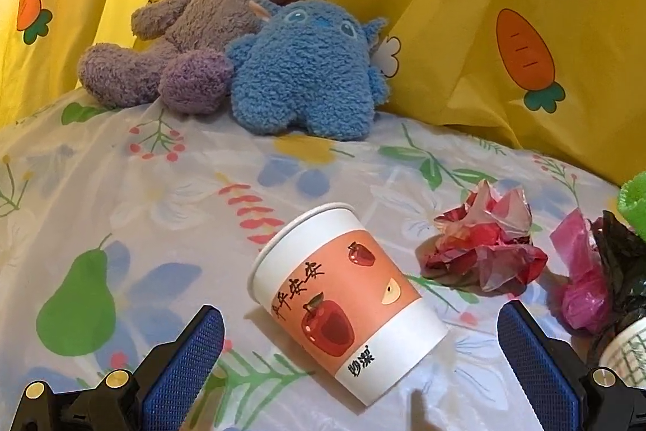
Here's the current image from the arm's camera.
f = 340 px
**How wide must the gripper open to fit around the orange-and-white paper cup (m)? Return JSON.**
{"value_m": 0.056}

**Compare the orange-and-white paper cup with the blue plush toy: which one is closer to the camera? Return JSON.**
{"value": "orange-and-white paper cup"}

